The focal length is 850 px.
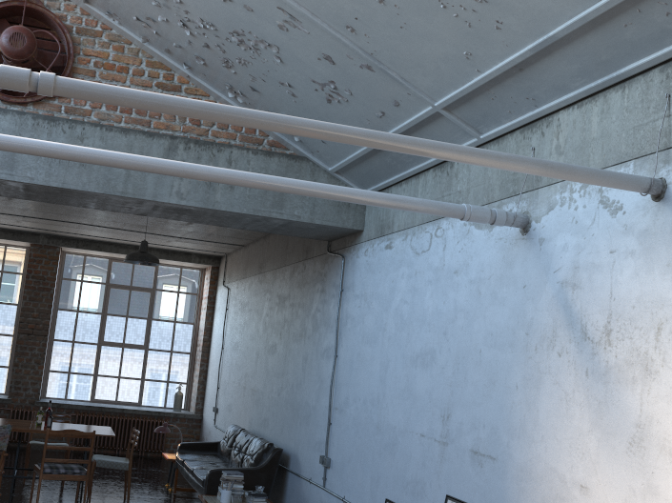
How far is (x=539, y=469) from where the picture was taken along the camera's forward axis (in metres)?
5.13

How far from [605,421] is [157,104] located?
2855 mm

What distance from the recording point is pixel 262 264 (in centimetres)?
1290

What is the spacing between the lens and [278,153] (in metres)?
8.44

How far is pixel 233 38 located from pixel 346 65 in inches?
45.4

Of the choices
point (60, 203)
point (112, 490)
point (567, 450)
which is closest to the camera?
point (567, 450)

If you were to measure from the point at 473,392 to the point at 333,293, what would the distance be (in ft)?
11.5

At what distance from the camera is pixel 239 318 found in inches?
552

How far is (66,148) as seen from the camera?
471cm

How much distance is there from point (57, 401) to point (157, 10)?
1040 cm

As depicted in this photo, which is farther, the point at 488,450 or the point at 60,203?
the point at 60,203

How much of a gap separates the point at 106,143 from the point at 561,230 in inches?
179

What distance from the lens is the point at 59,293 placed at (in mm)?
16290

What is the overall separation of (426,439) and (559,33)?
333cm

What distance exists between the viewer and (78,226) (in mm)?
13948

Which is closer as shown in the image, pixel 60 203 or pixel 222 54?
pixel 222 54

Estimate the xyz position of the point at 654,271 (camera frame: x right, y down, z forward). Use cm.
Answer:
(160, 10, 438)

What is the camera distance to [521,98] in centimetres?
554

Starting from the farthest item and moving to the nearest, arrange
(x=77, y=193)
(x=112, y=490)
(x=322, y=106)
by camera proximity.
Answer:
(x=112, y=490), (x=77, y=193), (x=322, y=106)

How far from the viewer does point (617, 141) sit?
480 centimetres

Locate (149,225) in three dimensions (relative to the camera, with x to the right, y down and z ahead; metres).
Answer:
(-2.92, -0.41, 13.07)

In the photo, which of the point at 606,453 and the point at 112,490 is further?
the point at 112,490

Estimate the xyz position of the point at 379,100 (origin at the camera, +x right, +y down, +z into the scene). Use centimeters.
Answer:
(34, -118, 661)
